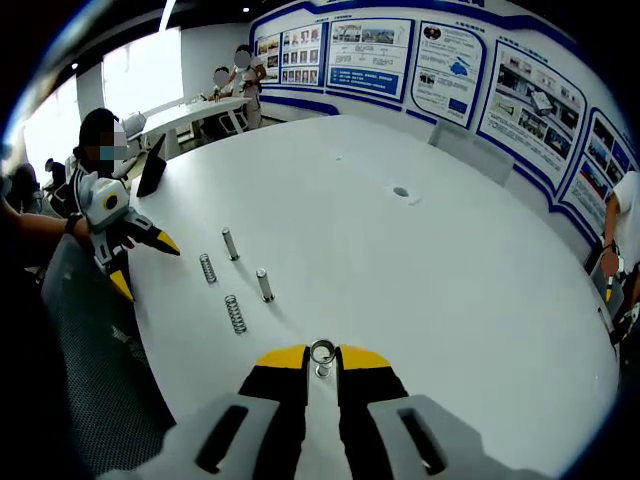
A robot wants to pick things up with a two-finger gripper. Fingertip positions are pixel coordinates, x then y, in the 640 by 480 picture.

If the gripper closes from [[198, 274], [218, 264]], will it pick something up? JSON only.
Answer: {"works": true}

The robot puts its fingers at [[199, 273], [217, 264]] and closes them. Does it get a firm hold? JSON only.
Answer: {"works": true}

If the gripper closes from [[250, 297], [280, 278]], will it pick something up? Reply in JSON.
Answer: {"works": true}

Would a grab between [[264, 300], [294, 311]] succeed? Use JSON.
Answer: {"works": false, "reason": "finger_hits_object"}

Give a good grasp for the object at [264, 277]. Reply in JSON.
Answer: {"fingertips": [[252, 283], [280, 291]]}

